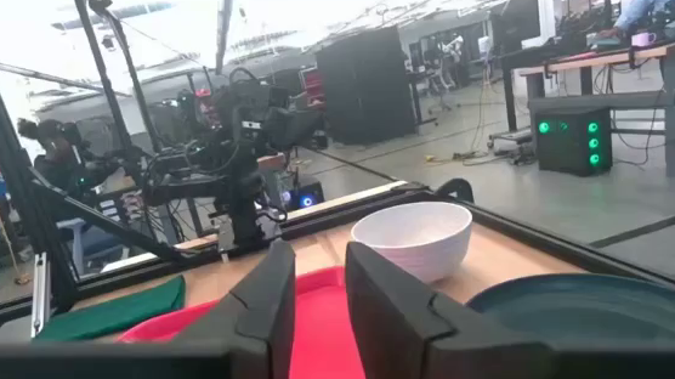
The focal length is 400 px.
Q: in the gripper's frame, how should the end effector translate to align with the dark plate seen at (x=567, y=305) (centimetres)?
right 25.4 centimetres, down 16.7 centimetres
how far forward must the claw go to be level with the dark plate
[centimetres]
~21.5 centimetres
